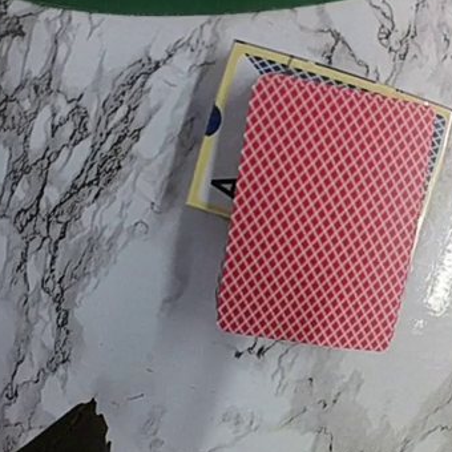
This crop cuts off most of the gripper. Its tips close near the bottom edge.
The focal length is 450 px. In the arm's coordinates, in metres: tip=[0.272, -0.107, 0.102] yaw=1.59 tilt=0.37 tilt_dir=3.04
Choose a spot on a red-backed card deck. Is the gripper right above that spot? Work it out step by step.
Red-backed card deck: pixel (334, 170)
Where the gripper would land: (284, 340)
Gap right in the image: about 0.018 m
Gap up in the image: about 0.059 m
Image right, in the arm's axes = (cos(yaw), sin(yaw)) = (cos(1.59), sin(1.59)) = (-0.019, 1.000)
Image up, in the arm's axes = (-sin(yaw), cos(yaw)) = (-1.000, -0.019)
Move = gap right * image right + gap up * image up = 0.018 * (-0.019, 1.000) + 0.059 * (-1.000, -0.019) = (-0.059, 0.017) m
Goal = tip + move = (0.272, -0.107) + (-0.059, 0.017) = (0.213, -0.090) m
Length of the move = sqrt((-0.059)^2 + 0.017^2) = 0.061 m
Lined up (within 0.02 m)? 0.061 >= 0.02, so no
